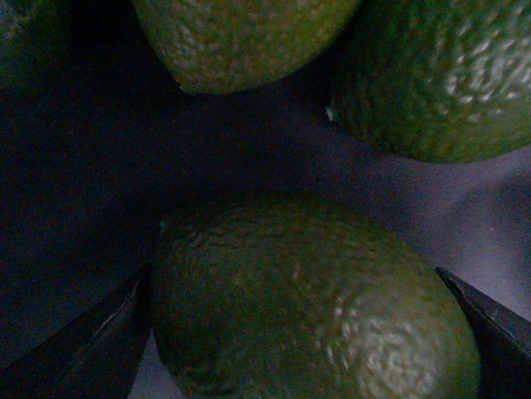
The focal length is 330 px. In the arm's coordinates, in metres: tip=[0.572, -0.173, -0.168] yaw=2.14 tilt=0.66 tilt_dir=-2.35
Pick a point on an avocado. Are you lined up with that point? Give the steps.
Avocado: at (307, 299)
Where the gripper would land if lowered vertically: (291, 277)
Offset right in the picture ≈ 0.006 m
Offset up in the picture ≈ 0.000 m
Picture right, in the arm's axes = (cos(yaw), sin(yaw)) = (cos(2.14), sin(2.14)) = (-0.539, 0.842)
Picture up, in the arm's axes = (-sin(yaw), cos(yaw)) = (-0.842, -0.539)
Move = offset right × picture right + offset up × picture up = 0.006 × (-0.539, 0.842) + 0.000 × (-0.842, -0.539) = (-0.003, 0.005) m
New position = tip + move = (0.572, -0.173) + (-0.003, 0.005) = (0.569, -0.168) m
Distance to move = √((-0.003)² + 0.005²) = 0.006 m
Lined up (within 0.02 m)? 0.006 < 0.02, so yes
